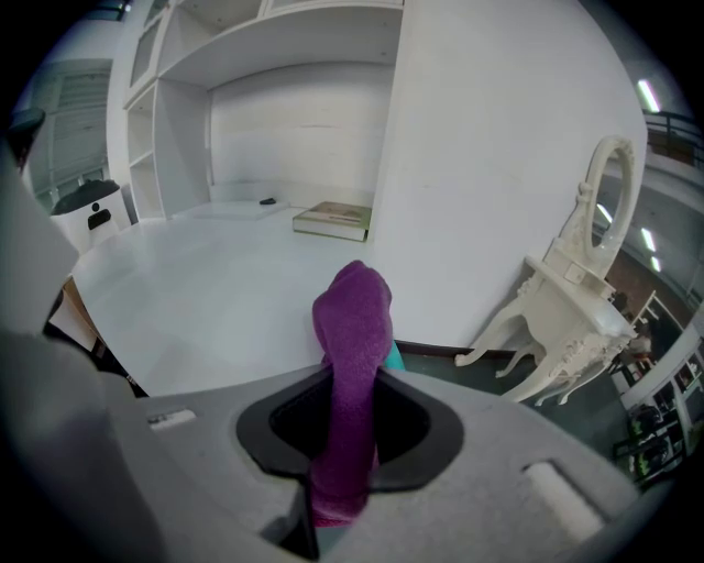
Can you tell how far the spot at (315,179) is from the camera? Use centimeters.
49.9 centimeters, roughly.
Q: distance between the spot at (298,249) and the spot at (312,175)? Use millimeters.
I get 371 millimeters.
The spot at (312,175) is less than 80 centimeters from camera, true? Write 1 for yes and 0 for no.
1
